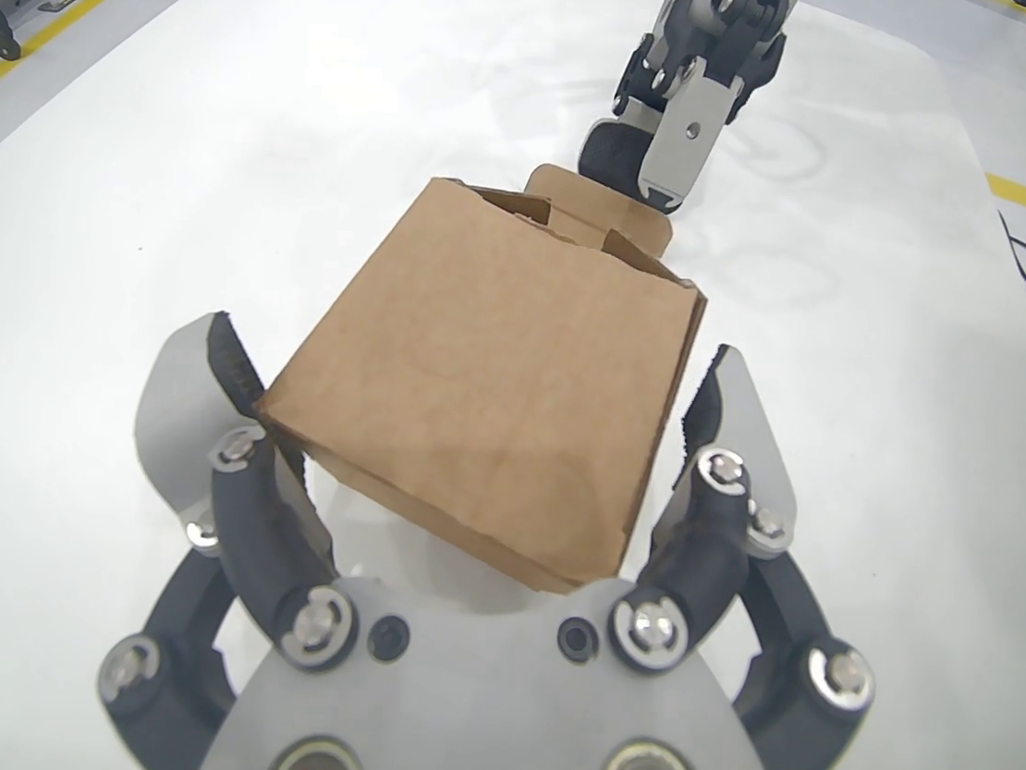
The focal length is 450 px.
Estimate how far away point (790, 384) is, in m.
0.197
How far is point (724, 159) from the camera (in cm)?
26.6
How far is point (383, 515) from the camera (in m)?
0.157
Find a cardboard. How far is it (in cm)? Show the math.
Pixel: (493, 375)
Endpoints: (360, 270), (659, 436)
Size in the image = sqrt((659 - 360)^2 + (436 - 270)^2) = 342 px
Physical size: about 8.2 cm
Depth = focal length * physical size / size in the image = 450 * 8.2 / 342 = 10.8 cm
